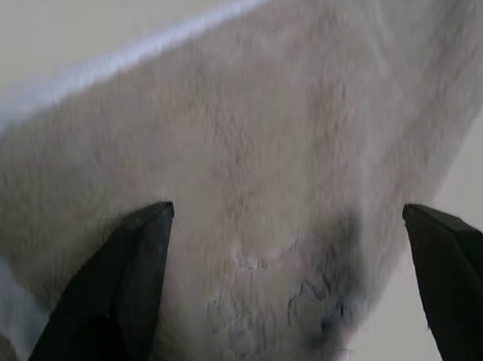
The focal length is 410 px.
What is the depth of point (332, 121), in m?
0.176
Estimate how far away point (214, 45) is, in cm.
16.9
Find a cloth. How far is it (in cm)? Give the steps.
Pixel: (270, 178)
Opposite edges: (178, 26), (375, 302)
Size in the image = √((375 − 178)² + (302 − 26)²) = 339 px
Physical size ≈ 13.8 cm
Depth = focal length × physical size / size in the image = 410 × 13.8 / 339 = 16.7 cm
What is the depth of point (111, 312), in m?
0.076
